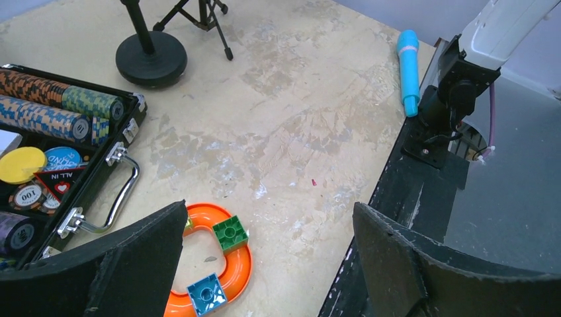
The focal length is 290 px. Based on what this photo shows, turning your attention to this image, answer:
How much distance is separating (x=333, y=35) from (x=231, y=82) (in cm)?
27.9

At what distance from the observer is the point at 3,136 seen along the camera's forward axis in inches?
14.06

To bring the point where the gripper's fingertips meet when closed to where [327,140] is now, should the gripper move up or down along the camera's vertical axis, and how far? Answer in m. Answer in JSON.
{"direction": "up", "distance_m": 0.058}

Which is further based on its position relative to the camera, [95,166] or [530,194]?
[530,194]

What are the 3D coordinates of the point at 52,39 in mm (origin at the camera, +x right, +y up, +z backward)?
(-412, 216, -499)

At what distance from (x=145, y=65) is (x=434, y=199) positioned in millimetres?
494

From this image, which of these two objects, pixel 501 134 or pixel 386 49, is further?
pixel 386 49

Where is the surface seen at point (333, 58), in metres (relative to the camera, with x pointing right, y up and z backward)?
(0.100, 0.214, -0.591)

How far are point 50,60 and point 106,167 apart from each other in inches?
10.65

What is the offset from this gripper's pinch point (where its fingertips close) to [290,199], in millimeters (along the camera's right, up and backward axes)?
(15, -29, -252)

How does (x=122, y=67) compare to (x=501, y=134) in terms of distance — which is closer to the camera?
(x=122, y=67)

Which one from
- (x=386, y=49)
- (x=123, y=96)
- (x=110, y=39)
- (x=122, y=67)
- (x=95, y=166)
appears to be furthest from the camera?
(x=386, y=49)

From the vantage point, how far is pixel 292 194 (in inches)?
15.96

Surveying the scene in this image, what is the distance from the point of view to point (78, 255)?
80 millimetres

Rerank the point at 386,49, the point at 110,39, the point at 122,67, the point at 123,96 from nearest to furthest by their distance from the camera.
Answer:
the point at 123,96 → the point at 122,67 → the point at 110,39 → the point at 386,49

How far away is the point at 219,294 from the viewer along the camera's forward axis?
0.960 ft

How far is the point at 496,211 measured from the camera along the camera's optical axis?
1.422 feet

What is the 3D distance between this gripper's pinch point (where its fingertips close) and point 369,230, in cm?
5.3

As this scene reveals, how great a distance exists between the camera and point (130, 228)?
4.02 inches

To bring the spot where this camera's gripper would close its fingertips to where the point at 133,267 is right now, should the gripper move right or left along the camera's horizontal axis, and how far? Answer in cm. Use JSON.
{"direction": "left", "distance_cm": 4.2}

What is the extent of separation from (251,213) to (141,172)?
0.527ft

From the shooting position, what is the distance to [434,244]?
0.090 meters

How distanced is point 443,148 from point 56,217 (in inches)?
21.66

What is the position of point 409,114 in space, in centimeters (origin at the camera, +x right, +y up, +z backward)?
(22.5, 8.4, -51.4)

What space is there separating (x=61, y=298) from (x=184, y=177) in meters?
0.343

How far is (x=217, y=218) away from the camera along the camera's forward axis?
0.359 metres

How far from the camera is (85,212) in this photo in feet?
1.118
